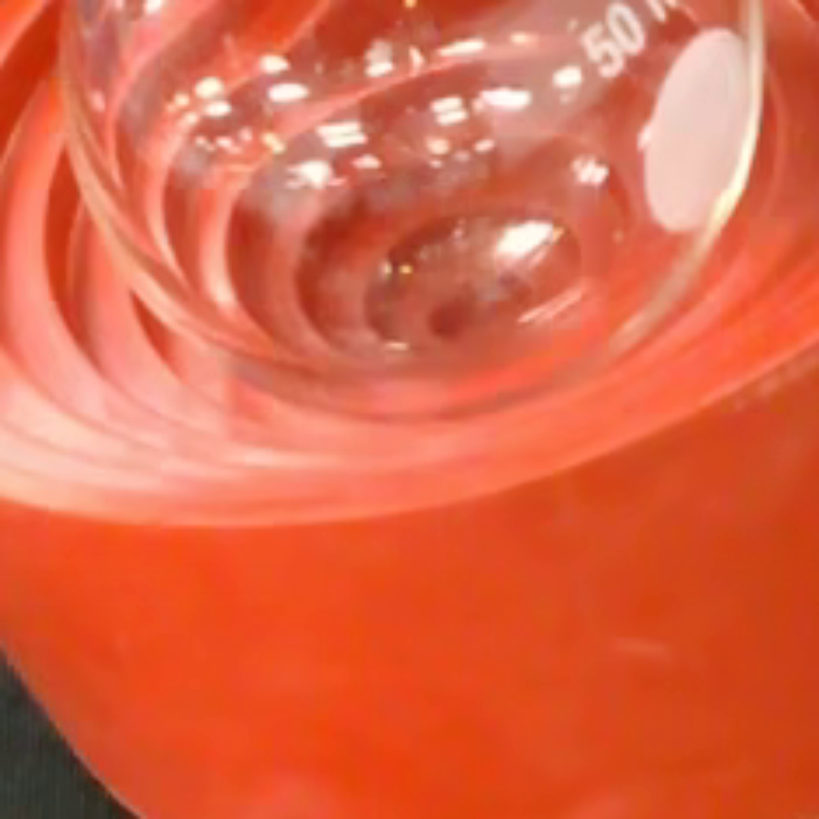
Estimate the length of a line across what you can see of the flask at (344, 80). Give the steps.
Actual size ≈ 4.7 cm
Edge pixels: (68, 80), (761, 80)
Size in pixels = 761 - 68 = 693 px
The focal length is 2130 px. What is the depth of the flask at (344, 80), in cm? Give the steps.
Distance = focal length · actual size / size in pixels = 2130 · 4.7 / 693 = 14.4 cm
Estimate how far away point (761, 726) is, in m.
0.143
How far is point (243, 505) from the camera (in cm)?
12.3
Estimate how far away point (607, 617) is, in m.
0.130
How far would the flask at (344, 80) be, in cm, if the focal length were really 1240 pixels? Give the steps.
Distance = focal length · actual size / size in pixels = 1240 · 4.7 / 693 = 8.4 cm
